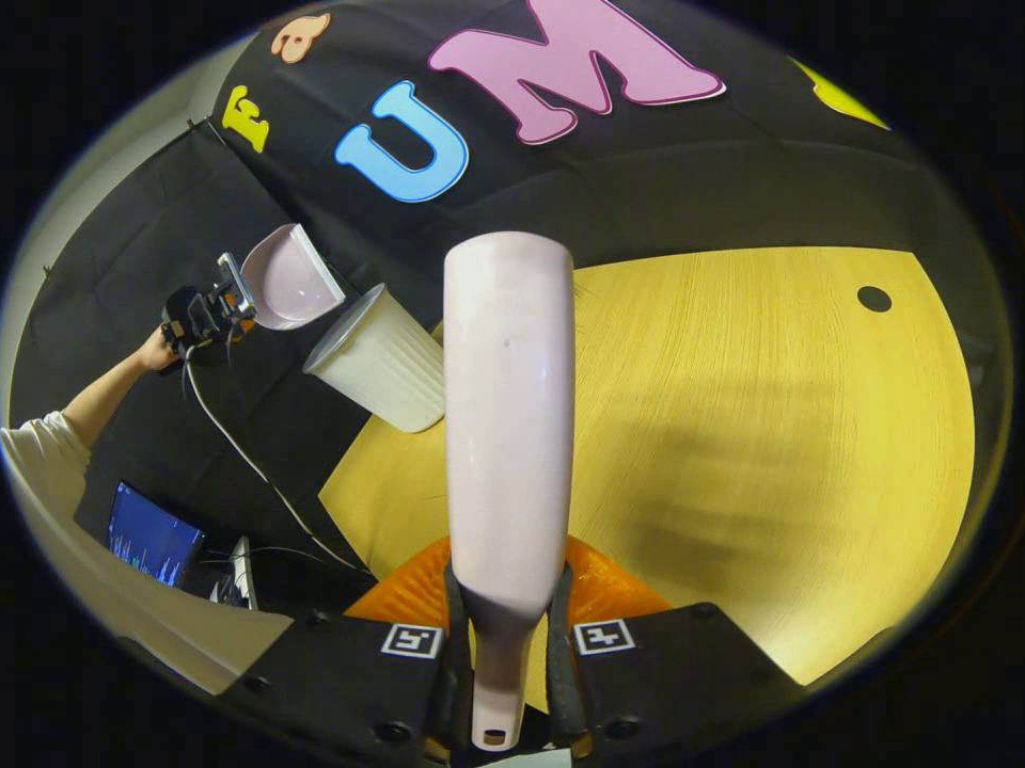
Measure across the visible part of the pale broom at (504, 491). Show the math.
True span ≈ 3.6 cm
Opposite edges: (447, 493), (570, 490)
Span in pixels = √((570 − 447)² + (493 − 490)²) = 123 px
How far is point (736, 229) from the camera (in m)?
0.378
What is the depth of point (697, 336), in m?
0.373
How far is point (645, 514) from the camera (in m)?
0.286
